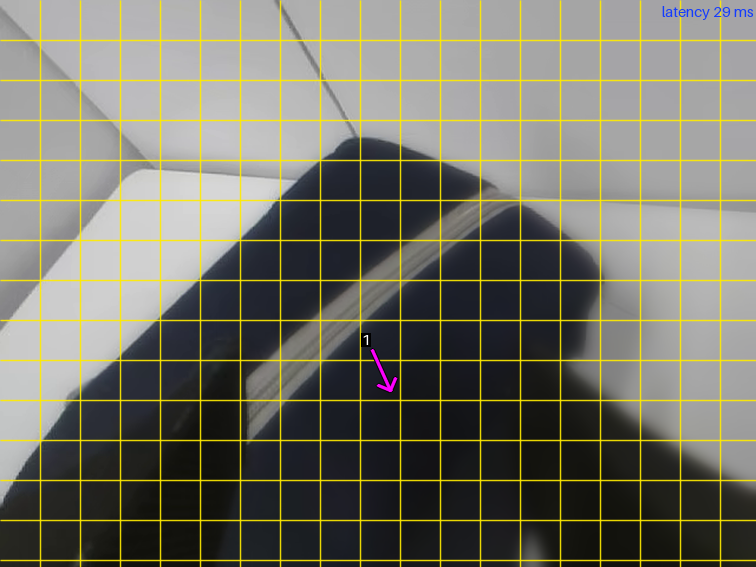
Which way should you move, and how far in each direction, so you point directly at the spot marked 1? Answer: Right 0.2 in, down 1.3 in
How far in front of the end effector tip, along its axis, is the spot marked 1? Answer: 1.6 in
